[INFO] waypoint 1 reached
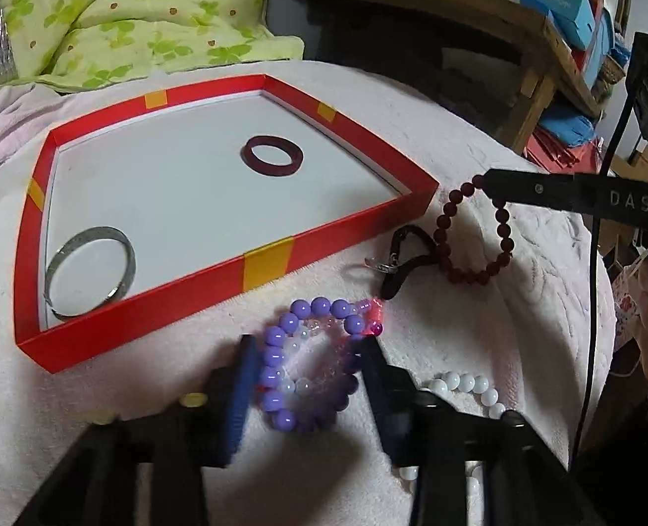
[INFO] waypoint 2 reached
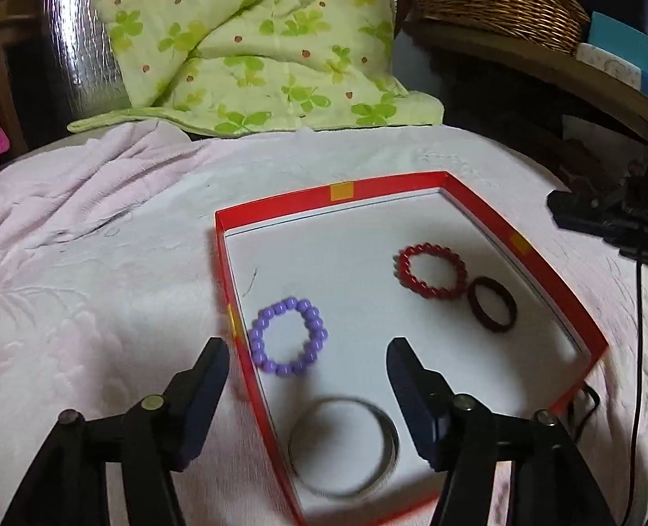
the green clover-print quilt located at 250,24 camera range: 540 millimetres
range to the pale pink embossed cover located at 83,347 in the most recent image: 179 millimetres
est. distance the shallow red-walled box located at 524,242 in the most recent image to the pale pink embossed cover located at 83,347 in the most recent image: 398 millimetres
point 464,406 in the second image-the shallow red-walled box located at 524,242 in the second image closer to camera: Point 464,406 in the second image
